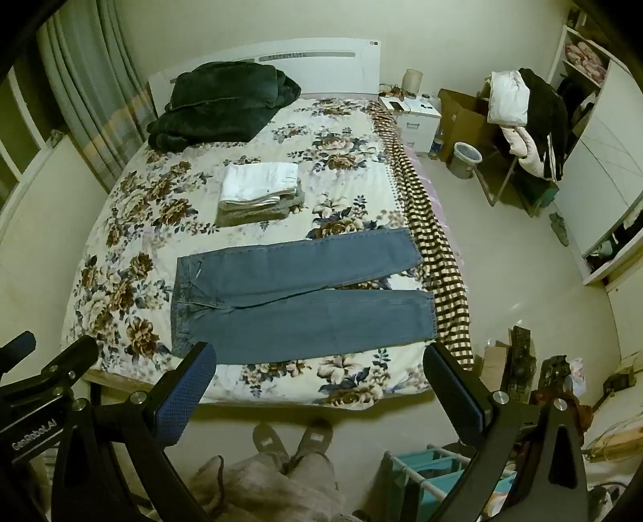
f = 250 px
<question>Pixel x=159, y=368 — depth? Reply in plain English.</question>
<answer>Approximately 64.5 cm.</answer>
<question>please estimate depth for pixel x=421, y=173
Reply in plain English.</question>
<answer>Roughly 101.1 cm.</answer>
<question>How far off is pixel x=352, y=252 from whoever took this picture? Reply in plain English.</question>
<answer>Roughly 80.0 cm from the viewpoint.</answer>
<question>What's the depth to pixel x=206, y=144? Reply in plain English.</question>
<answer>It's 113.1 cm away.</answer>
